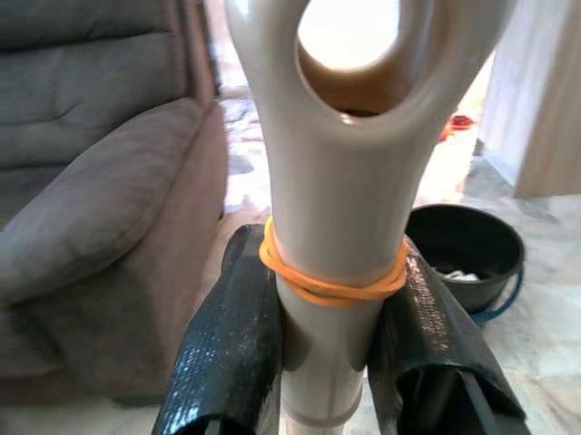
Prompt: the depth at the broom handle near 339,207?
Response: Maybe 60 millimeters.

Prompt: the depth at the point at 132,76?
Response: Maybe 954 millimeters.

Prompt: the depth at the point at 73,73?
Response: Maybe 958 millimeters.

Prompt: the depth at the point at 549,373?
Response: Maybe 862 millimeters.

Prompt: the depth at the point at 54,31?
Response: Maybe 928 millimeters.

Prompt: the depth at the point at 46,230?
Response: Maybe 575 millimeters.

